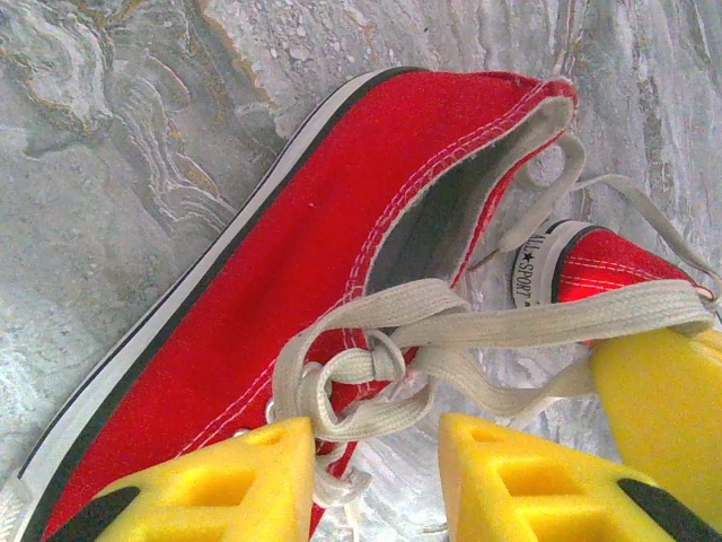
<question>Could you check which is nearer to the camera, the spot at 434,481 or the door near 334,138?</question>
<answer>not in the image</answer>
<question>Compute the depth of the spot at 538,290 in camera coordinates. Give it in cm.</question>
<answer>22.8cm</answer>
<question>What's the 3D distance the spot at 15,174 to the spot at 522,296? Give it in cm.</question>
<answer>21.8cm</answer>
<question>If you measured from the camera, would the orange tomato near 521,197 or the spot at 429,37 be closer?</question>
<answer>not found</answer>
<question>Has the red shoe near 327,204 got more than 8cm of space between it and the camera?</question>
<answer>yep</answer>
